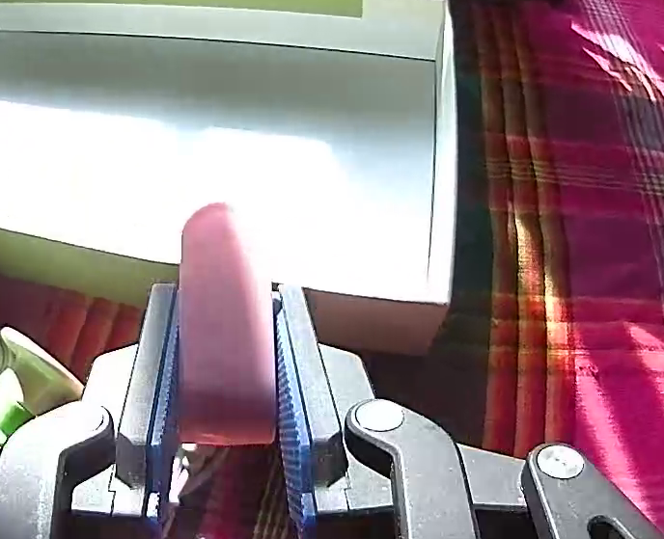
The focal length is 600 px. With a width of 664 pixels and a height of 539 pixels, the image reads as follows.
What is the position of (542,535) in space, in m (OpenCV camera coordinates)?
(0.028, 0.035, 0.068)

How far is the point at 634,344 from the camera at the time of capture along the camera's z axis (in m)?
0.19

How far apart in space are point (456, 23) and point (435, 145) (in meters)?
0.09

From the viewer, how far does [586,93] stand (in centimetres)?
25.8

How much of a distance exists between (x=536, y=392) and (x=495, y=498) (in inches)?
4.46

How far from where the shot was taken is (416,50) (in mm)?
255

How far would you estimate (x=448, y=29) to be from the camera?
0.22m

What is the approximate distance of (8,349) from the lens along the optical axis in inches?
6.22

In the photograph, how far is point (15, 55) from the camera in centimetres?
26.0

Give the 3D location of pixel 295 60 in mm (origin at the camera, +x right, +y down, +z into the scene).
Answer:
(-15, -94, 257)

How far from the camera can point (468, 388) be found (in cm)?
18.3

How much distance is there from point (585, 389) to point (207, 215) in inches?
5.46

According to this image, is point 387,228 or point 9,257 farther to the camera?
point 387,228

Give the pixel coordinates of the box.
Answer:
(445,182)

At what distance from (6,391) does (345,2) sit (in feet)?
0.66

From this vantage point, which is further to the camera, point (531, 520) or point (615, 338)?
point (615, 338)

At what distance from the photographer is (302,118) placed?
0.783ft

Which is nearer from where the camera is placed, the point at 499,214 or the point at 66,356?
the point at 66,356
